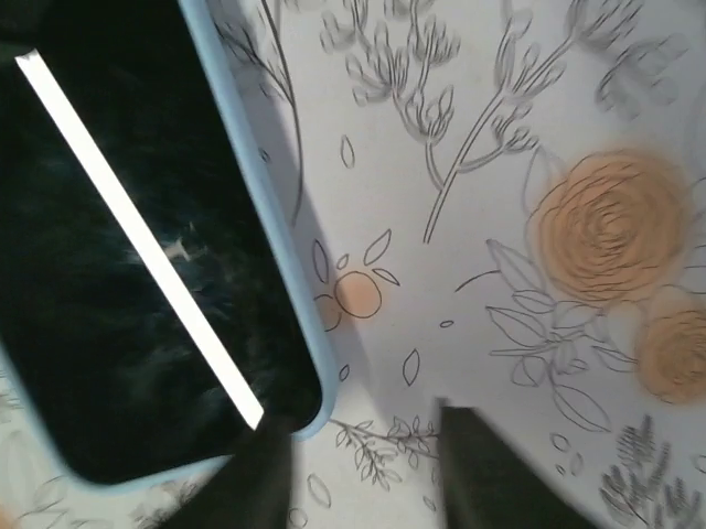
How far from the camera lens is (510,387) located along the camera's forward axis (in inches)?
4.91

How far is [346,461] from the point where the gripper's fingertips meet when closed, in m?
0.042

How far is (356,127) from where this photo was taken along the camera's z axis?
4.40 inches

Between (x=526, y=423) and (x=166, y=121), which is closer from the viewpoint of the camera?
(x=166, y=121)

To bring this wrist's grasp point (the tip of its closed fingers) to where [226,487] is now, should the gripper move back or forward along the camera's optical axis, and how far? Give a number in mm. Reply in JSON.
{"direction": "back", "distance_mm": 31}

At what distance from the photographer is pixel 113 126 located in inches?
4.06

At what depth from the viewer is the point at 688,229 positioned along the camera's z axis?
115 millimetres

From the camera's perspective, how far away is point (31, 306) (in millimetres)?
111

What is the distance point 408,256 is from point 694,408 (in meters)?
0.089

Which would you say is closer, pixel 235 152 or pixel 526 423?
pixel 235 152

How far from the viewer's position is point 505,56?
0.353ft

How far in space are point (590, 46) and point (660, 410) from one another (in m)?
0.096

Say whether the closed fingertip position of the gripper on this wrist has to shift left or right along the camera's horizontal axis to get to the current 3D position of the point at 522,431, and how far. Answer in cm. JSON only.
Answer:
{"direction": "right", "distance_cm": 4.2}

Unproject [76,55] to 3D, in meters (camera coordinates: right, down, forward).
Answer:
(-0.058, -0.044, 0.100)

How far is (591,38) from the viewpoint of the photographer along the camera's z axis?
10.6cm

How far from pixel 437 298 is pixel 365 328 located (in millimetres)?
20

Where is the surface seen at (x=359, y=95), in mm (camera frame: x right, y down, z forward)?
(1, -39, 110)

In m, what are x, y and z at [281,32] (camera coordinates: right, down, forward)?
(-0.016, -0.053, 0.108)

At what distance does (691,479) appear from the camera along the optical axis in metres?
0.129

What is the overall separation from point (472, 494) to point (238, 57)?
10.2 centimetres

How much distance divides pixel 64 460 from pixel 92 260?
0.052m

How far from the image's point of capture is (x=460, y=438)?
0.084 metres

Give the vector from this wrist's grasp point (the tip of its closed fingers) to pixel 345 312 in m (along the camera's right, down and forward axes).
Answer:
(-0.006, -0.023, 0.027)
